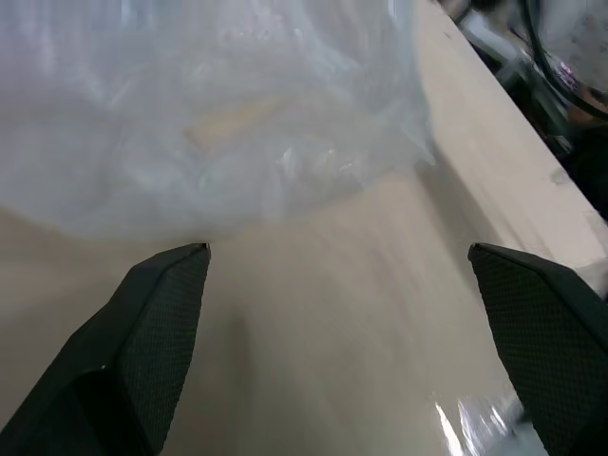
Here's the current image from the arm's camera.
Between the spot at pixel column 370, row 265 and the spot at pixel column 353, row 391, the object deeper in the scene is the spot at pixel column 370, row 265.
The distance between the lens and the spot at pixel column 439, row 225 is 241 millimetres.
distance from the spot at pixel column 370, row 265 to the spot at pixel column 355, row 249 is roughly 11 millimetres
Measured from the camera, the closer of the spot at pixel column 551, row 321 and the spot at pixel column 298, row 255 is the spot at pixel column 551, row 321.
